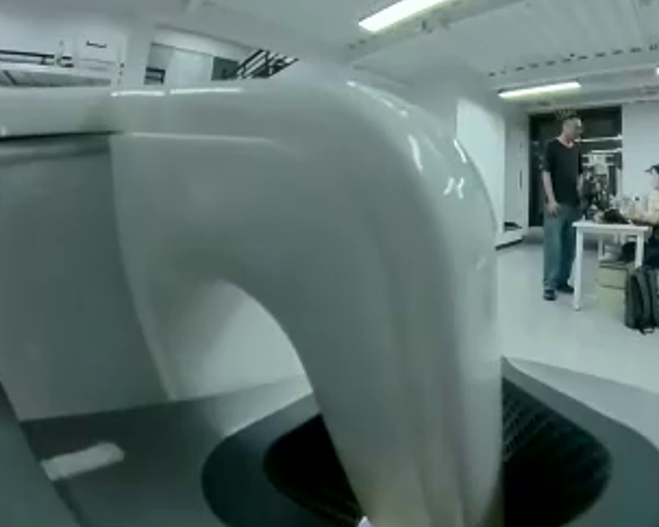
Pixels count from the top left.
Relative to the camera, the spot at pixel (414,48) sits at a depth of 11.4 ft.
The picture puts the spot at pixel (551,68) at a depth of 10.3 ft.
Between the spot at pixel (540,268) and the spot at pixel (436,22), the object deeper in the scene is the spot at pixel (540,268).
Between the spot at pixel (586,312) and the spot at pixel (453,62), the one that lies farther from the camera is the spot at pixel (453,62).
Relative to the camera, the spot at pixel (597,11) sits at a depth of 5.9 ft.
The distance separating the spot at pixel (414,48) and the spot at pixel (453,62) is roughly 2.2 ft.
